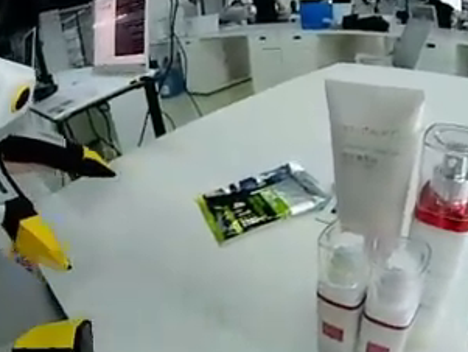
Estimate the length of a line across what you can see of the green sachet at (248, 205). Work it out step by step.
True size: about 15.9 cm
Endpoints: (205, 221), (317, 181)
Size in pixels = sqrt((317 - 205)^2 + (221 - 181)^2) = 119 px
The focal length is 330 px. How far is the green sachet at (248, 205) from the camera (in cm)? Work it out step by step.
Distance from the camera = focal length * true size / size in pixels = 330 * 15.9 / 119 = 44.1 cm
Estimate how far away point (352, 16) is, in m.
2.585
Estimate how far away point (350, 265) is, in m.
0.166
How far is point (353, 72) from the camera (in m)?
1.073
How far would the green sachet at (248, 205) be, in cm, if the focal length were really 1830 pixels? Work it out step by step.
Distance from the camera = focal length * true size / size in pixels = 1830 * 15.9 / 119 = 244.5 cm
